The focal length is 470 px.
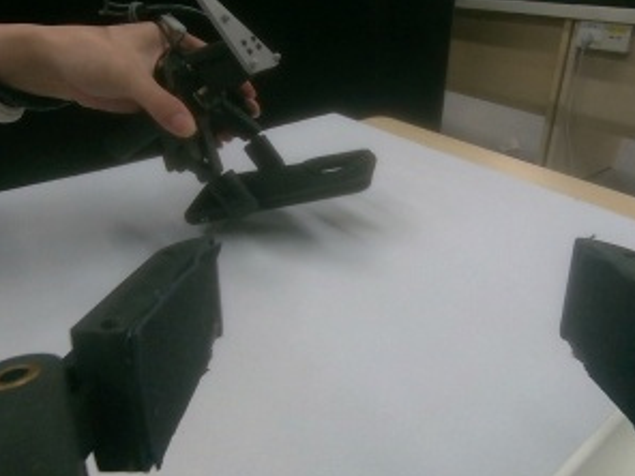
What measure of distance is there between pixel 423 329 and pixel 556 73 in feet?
5.30

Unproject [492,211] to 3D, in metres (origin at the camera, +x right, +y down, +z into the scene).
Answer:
(0.170, -0.026, 0.441)

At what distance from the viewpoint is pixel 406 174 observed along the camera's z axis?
0.53m

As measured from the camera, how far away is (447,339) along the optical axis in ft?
0.97

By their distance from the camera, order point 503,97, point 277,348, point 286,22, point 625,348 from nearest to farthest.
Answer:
point 625,348, point 277,348, point 286,22, point 503,97

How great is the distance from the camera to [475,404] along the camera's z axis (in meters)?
0.25

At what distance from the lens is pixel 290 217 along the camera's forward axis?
44.8 cm

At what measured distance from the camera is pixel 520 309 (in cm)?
31.7

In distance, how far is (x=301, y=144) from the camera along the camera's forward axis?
61.4cm

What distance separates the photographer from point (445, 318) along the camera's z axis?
0.32 metres

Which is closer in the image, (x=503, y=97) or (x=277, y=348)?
(x=277, y=348)

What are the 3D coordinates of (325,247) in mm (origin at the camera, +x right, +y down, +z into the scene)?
(7, 8, 402)

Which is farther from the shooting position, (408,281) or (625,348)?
(408,281)

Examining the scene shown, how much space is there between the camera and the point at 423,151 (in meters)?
0.58

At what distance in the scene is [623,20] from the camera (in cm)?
135.5

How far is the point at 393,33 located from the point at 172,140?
1.38 meters

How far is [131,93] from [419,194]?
28.3 cm

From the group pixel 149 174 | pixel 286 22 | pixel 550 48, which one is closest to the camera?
pixel 149 174

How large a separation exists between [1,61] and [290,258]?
25.0 centimetres

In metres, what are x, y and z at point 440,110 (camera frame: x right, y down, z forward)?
(0.419, -0.433, 1.549)

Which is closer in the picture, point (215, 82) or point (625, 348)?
point (625, 348)

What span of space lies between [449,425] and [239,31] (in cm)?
30.5

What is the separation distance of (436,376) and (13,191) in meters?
0.49
